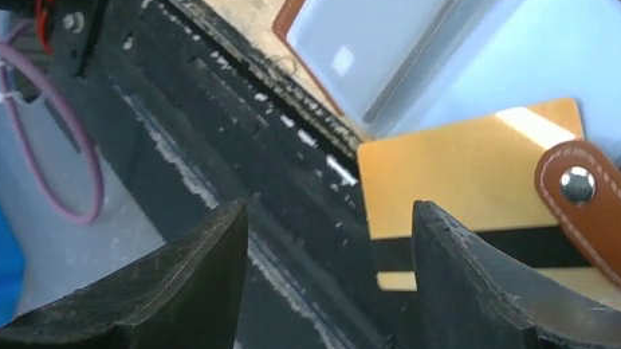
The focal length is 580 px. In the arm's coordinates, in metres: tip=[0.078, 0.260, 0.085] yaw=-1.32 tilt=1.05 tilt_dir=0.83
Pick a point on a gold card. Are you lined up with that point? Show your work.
Gold card: pixel (459, 165)
Where the gripper would land, going straight down: (454, 196)
Gap right in the picture ≈ 0.003 m
Gap up in the picture ≈ 0.011 m
Picture right, in the arm's axes = (cos(yaw), sin(yaw)) = (cos(-1.32), sin(-1.32)) = (0.248, -0.969)
Picture up, in the arm's axes = (-sin(yaw), cos(yaw)) = (0.969, 0.248)
Move = gap right × picture right + gap up × picture up = 0.003 × (0.248, -0.969) + 0.011 × (0.969, 0.248) = (0.011, 0.000) m
New position = tip + move = (0.078, 0.260) + (0.011, 0.000) = (0.089, 0.260) m
Distance to move = √(0.011² + 0.000²) = 0.011 m
Lined up (within 0.02 m)? 0.011 < 0.02, so yes
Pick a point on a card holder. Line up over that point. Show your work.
Card holder: pixel (487, 20)
Where the gripper would land, going straight down: (454, 196)
Gap right in the picture ≈ 0.012 m
Gap up in the picture ≈ 0.057 m
Picture right, in the arm's axes = (cos(yaw), sin(yaw)) = (cos(-1.32), sin(-1.32)) = (0.248, -0.969)
Picture up, in the arm's axes = (-sin(yaw), cos(yaw)) = (0.969, 0.248)
Move = gap right × picture right + gap up × picture up = 0.012 × (0.248, -0.969) + 0.057 × (0.969, 0.248) = (0.058, 0.003) m
New position = tip + move = (0.078, 0.260) + (0.058, 0.003) = (0.136, 0.263) m
Distance to move = √(0.058² + 0.003²) = 0.058 m
Lined up already (within 0.02 m)? 0.058 ≥ 0.02, so no
